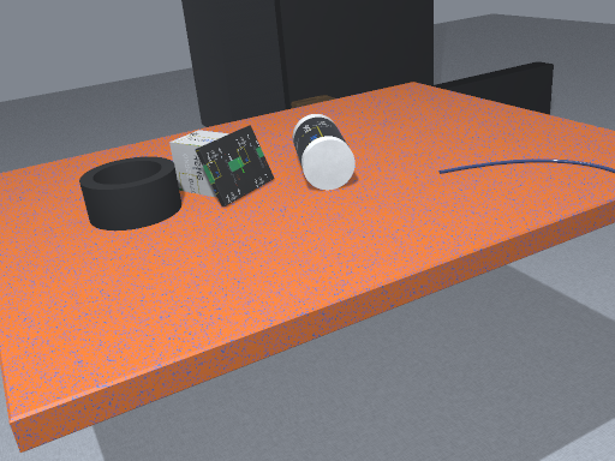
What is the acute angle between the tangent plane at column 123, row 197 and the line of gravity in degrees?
approximately 0°
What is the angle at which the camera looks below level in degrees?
approximately 25°
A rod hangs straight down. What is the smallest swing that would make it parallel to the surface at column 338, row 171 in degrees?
approximately 0°
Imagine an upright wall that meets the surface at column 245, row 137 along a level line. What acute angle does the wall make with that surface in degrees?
approximately 23°
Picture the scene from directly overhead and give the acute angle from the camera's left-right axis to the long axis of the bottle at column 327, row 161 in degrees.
approximately 83°
